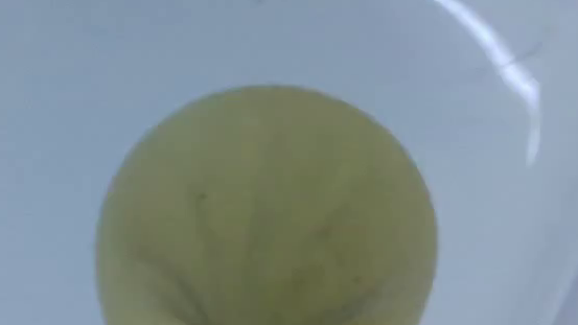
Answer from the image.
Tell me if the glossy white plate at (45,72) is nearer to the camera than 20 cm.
No.
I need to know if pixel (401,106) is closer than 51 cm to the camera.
Yes.
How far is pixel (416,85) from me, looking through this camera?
Approx. 27.9 cm.
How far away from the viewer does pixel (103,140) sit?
Approx. 30.7 cm.
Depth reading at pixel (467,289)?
Approx. 27.0 cm.
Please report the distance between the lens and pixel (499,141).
Approx. 27.0 cm.
